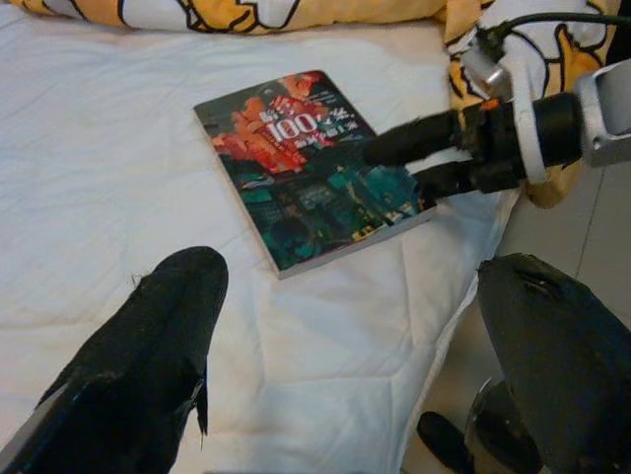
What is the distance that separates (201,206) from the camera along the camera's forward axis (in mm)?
330

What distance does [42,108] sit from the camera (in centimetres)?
39.8

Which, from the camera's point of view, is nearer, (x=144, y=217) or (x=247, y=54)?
(x=144, y=217)

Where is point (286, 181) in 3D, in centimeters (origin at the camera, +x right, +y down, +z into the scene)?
(-2.6, -5.2, 33.7)

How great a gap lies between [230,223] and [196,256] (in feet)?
0.78

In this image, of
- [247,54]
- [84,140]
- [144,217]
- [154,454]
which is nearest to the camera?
[154,454]

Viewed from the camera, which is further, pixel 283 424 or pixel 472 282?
pixel 472 282

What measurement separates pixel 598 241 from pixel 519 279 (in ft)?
3.77

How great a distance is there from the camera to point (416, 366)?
11.80 inches

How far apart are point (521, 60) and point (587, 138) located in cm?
7.7

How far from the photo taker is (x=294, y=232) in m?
0.31

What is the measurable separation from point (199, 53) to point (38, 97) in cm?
17.1

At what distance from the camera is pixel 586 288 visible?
77mm

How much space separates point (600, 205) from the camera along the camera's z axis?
1.07m

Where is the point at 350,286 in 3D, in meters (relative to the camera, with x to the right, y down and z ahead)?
(0.025, 0.033, 0.302)

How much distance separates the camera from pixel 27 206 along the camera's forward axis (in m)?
0.33

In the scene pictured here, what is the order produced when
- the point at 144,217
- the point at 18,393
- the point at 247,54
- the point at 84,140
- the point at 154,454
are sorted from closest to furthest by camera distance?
the point at 154,454 < the point at 18,393 < the point at 144,217 < the point at 84,140 < the point at 247,54

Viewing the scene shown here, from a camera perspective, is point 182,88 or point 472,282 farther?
point 182,88

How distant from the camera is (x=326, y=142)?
1.188ft

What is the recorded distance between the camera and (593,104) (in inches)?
8.44

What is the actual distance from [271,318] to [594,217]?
3.577 ft

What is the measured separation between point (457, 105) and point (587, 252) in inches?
32.43

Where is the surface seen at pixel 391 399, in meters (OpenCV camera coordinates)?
(0.052, 0.109, 0.281)
